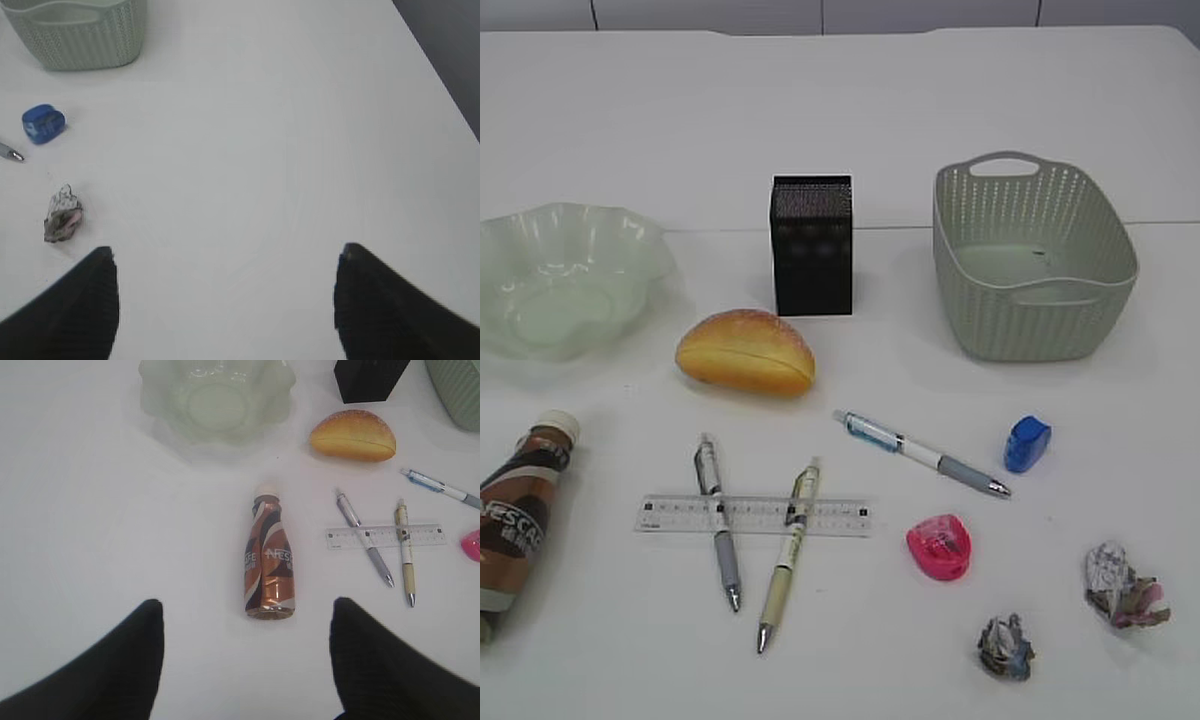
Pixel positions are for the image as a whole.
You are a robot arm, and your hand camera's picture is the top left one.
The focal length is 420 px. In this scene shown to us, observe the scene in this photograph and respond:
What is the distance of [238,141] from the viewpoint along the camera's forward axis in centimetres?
44.9

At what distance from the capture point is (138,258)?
1.203ft

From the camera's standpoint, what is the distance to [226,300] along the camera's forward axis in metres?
0.347

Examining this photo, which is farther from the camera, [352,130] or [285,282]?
[352,130]

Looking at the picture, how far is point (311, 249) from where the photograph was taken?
14.77 inches

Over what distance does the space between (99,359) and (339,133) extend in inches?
15.46

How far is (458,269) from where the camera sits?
367 mm

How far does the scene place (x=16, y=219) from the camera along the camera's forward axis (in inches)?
15.29

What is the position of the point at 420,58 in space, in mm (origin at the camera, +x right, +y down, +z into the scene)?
(224, -152, 534)

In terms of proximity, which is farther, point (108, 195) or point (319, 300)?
point (108, 195)

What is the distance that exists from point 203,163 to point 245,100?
0.342ft

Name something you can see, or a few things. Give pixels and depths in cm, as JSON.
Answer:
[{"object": "paper ball", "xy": [64, 213], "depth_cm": 36.1}, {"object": "basket", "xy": [76, 13], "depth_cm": 44.0}]

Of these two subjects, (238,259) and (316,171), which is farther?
(316,171)

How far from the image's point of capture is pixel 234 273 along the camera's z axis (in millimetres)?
360

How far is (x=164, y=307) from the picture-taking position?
1.124ft

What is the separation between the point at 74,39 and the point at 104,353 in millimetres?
438

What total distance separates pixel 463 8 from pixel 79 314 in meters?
0.647

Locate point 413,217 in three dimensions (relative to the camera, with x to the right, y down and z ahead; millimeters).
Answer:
(158, 34, 396)
